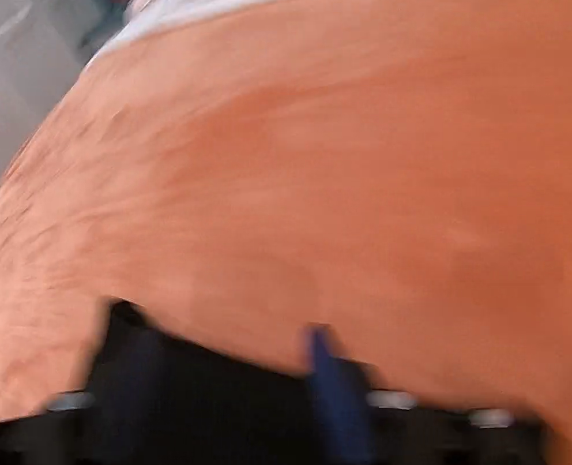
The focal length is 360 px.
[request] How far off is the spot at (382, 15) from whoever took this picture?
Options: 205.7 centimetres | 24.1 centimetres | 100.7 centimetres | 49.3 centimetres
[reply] 49.3 centimetres
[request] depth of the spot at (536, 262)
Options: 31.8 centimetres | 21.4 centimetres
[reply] 21.4 centimetres
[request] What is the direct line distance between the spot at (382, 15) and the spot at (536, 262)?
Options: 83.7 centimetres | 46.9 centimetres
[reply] 46.9 centimetres
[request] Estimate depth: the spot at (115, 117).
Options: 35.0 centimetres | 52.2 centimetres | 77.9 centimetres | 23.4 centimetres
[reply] 52.2 centimetres
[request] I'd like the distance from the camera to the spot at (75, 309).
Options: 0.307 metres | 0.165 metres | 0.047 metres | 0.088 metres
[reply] 0.307 metres
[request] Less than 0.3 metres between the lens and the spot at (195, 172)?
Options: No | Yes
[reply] No
